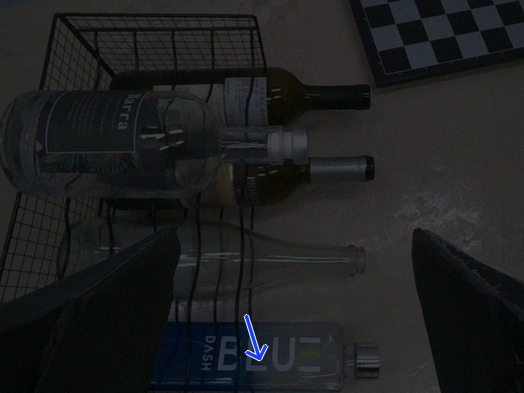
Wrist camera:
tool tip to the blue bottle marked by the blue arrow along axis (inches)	1.6
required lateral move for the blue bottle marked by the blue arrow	left
